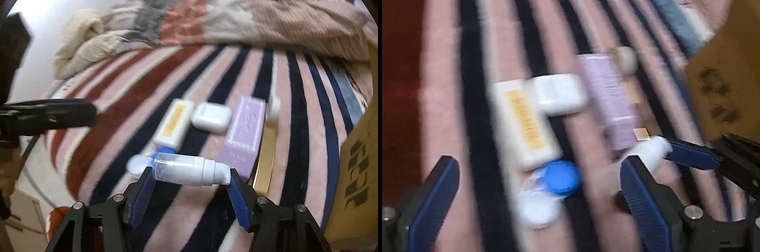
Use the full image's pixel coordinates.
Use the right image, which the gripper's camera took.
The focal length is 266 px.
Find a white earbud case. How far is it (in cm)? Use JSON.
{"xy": [559, 95], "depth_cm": 24.8}
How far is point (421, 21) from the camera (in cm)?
26.3
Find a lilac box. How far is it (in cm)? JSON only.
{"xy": [610, 99], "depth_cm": 24.9}
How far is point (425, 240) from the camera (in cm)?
7.4
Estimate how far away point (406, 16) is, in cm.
26.1
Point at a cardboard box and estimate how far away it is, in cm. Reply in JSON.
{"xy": [745, 73], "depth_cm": 23.6}
